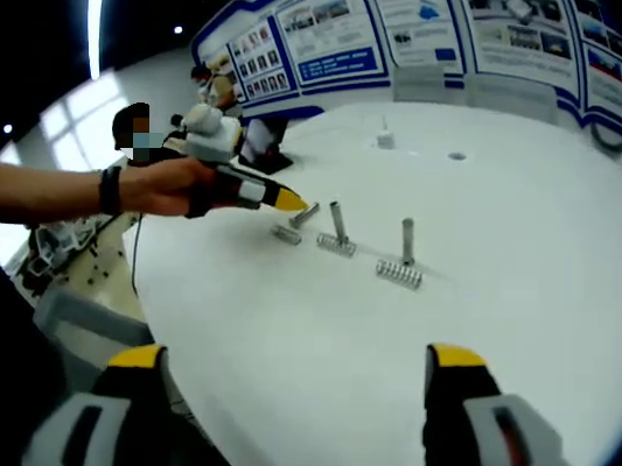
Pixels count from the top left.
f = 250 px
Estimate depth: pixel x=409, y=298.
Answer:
About 22.4 centimeters
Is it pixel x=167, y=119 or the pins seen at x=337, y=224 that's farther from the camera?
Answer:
Pixel x=167, y=119
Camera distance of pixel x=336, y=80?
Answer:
About 223.4 centimeters
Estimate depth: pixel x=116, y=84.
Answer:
About 252.5 centimeters
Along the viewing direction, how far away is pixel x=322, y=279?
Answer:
About 27.5 centimeters
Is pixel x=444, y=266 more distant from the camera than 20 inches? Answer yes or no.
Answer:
No
